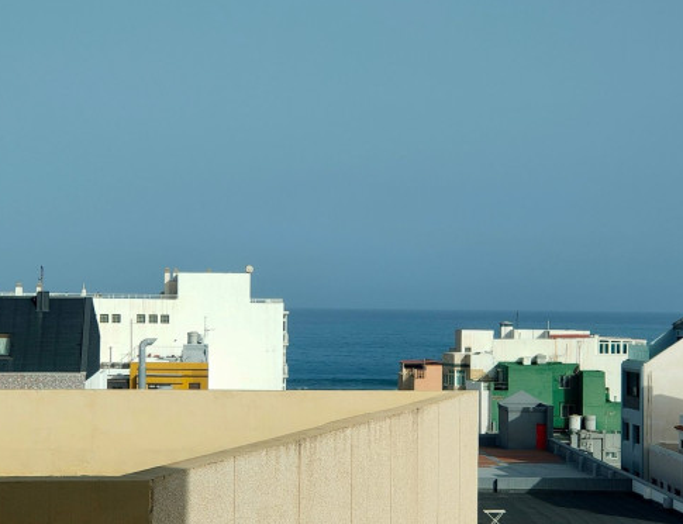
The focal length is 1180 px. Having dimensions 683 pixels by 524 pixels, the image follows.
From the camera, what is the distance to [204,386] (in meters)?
60.8

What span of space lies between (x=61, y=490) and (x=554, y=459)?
41472 mm

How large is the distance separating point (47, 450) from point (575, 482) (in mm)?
27842

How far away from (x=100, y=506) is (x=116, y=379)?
178 feet

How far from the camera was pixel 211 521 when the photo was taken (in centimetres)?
768

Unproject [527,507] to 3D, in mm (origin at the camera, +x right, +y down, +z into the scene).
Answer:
(5591, 7392, 35156)

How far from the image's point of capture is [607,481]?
3850cm

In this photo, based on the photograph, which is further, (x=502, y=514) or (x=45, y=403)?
(x=502, y=514)

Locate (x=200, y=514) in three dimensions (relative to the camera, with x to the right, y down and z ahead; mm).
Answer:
(-902, 1620, 7531)

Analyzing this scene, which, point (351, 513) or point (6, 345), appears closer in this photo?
point (351, 513)

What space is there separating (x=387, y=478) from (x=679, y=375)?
177 ft

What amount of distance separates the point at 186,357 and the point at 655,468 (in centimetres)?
2629

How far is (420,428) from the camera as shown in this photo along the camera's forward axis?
1188cm

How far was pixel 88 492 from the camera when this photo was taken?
6748 mm

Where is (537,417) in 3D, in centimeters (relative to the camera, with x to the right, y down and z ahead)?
(847, 673, 5064)

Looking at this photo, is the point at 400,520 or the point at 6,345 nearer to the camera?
the point at 400,520

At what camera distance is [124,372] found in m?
63.9

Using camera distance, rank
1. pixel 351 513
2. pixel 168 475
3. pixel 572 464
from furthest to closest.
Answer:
pixel 572 464, pixel 351 513, pixel 168 475

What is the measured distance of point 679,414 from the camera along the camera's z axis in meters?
61.1

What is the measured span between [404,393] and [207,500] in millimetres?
7171

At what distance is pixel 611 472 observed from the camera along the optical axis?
39.5 meters

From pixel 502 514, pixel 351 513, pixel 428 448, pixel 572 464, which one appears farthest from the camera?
pixel 572 464

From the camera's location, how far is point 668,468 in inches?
2152
